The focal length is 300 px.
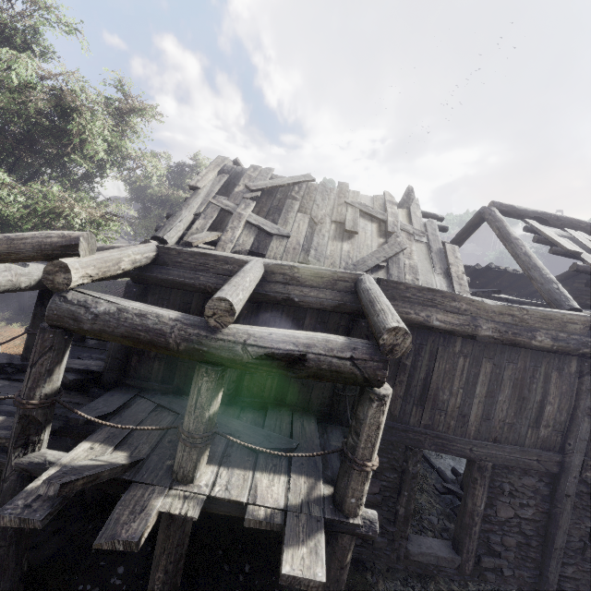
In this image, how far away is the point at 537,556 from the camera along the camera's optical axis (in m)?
6.30

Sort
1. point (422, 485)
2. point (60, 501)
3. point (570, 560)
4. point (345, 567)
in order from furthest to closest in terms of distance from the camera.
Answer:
point (422, 485), point (570, 560), point (345, 567), point (60, 501)

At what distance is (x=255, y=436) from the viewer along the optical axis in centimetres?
513

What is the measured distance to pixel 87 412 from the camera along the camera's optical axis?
5062 millimetres

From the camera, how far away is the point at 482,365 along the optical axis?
607 centimetres

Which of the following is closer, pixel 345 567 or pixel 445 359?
pixel 345 567

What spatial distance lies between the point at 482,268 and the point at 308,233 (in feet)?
30.4

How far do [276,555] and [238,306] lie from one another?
504 cm

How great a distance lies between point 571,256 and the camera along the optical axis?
8.12 meters

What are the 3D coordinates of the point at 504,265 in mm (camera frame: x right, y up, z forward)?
(38731, 5557, 54719)

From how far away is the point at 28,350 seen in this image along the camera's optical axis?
21.7 ft

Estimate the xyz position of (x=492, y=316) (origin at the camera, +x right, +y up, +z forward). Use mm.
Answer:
(3987, -420, 5977)

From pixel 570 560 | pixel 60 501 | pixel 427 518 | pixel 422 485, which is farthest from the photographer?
pixel 422 485

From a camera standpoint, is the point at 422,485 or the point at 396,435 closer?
the point at 396,435

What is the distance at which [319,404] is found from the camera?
20.3 feet

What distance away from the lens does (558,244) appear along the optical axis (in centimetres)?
813

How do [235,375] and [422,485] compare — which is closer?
[235,375]

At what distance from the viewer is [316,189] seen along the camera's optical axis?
372 inches

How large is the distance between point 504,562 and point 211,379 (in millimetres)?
7553

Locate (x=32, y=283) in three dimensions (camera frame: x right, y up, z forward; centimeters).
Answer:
(-528, 23, 594)

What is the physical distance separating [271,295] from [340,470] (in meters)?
3.24

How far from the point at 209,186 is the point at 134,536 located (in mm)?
7970

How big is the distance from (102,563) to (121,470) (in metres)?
2.95
